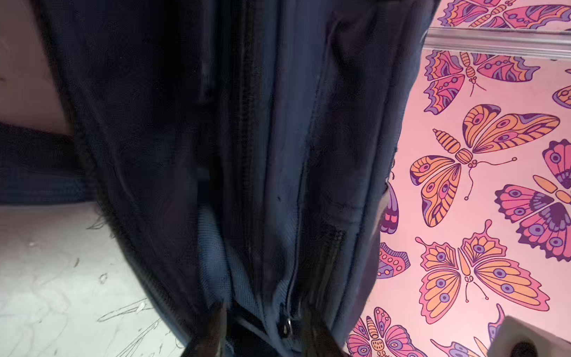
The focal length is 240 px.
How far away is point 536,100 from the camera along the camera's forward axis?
0.595 meters

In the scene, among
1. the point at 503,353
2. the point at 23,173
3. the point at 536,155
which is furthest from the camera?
the point at 536,155

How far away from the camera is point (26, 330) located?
0.264 ft

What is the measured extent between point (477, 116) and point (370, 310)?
543mm

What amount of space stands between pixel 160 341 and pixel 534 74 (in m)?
0.851

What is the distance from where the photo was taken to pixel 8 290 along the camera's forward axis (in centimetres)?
7.2

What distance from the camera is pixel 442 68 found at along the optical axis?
26.14 inches

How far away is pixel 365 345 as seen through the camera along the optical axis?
26.70 inches

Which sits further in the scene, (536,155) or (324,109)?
(536,155)

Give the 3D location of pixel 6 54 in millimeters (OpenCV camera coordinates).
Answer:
(-78, -32, 58)

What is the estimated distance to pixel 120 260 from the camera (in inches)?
4.25

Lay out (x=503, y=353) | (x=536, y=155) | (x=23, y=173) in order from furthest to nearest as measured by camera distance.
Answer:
(x=536, y=155) → (x=503, y=353) → (x=23, y=173)

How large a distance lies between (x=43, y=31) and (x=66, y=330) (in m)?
0.111

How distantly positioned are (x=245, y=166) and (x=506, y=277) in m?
0.748

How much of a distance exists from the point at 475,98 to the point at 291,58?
741 mm

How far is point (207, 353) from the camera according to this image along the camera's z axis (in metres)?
0.066

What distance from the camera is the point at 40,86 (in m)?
0.066

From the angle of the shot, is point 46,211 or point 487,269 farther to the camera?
point 487,269

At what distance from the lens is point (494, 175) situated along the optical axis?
610 mm

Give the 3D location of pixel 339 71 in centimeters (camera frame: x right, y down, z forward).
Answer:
(2.0, -3.8, 9.2)

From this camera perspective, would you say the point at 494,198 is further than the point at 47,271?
Yes

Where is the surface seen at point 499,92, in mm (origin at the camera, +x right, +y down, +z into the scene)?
(508, -191, 619)

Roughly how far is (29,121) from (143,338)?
0.131 meters
